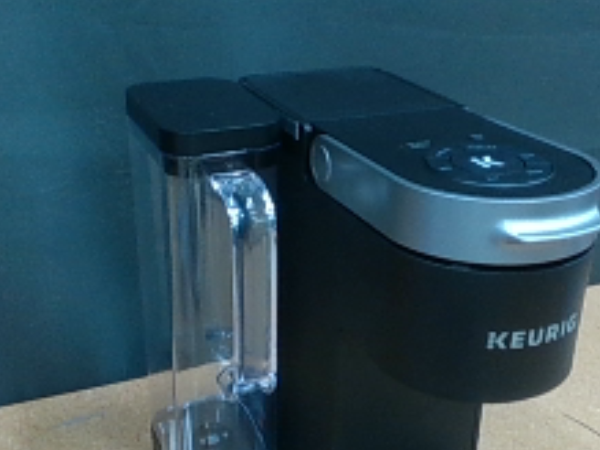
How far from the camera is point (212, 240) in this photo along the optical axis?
1.674 feet

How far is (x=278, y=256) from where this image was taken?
0.564m

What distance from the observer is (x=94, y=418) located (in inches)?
28.93

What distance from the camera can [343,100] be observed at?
22.00 inches

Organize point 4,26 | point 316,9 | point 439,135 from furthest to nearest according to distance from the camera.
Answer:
point 316,9
point 4,26
point 439,135

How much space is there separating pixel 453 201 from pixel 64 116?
39.1cm

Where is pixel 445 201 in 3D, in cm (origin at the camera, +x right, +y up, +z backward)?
(6.9, 1.1, -39.8)

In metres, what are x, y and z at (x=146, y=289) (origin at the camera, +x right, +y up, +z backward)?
(-0.110, -0.046, -0.605)

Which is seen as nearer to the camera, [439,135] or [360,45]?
[439,135]

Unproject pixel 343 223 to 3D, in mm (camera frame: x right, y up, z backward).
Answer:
(25, 1, -474)

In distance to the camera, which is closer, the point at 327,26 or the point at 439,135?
the point at 439,135

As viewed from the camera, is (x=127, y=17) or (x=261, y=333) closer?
(x=261, y=333)

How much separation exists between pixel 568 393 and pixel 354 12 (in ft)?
1.314

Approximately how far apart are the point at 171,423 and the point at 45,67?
290 mm

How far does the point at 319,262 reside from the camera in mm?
512

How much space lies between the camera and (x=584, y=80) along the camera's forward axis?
819 millimetres

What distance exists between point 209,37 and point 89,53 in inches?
3.81

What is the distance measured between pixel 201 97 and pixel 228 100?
18 mm

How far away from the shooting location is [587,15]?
78.5 cm

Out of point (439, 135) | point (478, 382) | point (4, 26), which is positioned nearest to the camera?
point (478, 382)

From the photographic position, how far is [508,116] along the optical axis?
0.806 meters

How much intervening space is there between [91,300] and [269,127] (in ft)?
1.033

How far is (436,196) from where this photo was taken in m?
0.400
